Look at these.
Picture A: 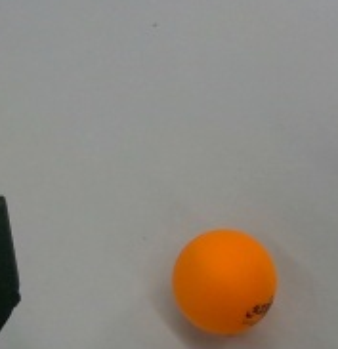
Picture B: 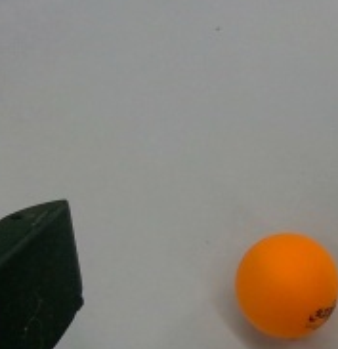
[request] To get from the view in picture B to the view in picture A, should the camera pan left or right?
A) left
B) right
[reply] B
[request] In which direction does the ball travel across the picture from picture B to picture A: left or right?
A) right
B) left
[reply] B
